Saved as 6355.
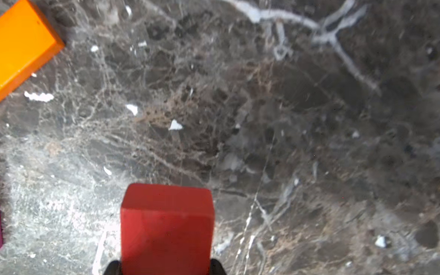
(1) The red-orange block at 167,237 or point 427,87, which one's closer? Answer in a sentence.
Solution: Of point 427,87 and the red-orange block at 167,237, the shallower in depth is the red-orange block at 167,237.
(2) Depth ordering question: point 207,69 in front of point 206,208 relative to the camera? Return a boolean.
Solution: False
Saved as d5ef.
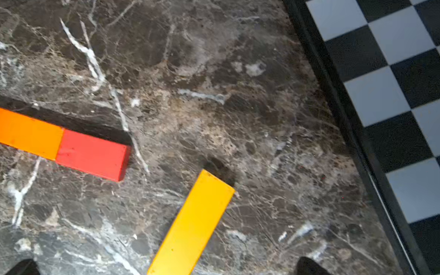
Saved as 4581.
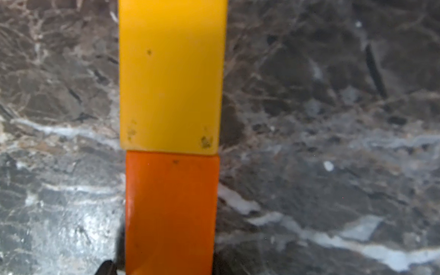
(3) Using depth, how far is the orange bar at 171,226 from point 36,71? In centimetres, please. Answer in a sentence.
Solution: In the real scene, the orange bar at 171,226 and point 36,71 are separated by 6.8 cm, point to point.
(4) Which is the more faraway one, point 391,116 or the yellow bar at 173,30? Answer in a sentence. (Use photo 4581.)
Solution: As for point 391,116 and the yellow bar at 173,30, the farther away is point 391,116.
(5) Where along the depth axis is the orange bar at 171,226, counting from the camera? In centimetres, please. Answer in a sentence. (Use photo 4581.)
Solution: From where the picture was taken, the orange bar at 171,226 is about 7.9 cm away.
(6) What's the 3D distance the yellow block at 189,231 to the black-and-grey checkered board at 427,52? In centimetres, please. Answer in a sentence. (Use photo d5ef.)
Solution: The actual distance between the yellow block at 189,231 and the black-and-grey checkered board at 427,52 is close to 20.7 cm.
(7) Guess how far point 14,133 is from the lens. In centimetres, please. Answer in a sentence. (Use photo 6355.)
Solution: The depth of point 14,133 is 13.3 cm.
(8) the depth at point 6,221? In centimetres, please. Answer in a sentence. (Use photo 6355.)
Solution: The distance between the lens and point 6,221 is 13.8 cm.
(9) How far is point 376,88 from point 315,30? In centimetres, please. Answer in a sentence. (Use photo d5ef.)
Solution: The distance from point 376,88 to point 315,30 is 5.6 cm.
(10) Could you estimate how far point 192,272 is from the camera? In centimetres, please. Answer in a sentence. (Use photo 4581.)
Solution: The depth at point 192,272 is 8.4 cm.
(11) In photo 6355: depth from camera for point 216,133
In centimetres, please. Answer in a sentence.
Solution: The estimated depth of point 216,133 from the camera is 16.1 cm.
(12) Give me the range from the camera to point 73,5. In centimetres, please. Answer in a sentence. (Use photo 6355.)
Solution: Point 73,5 is at a depth of 13.2 cm.
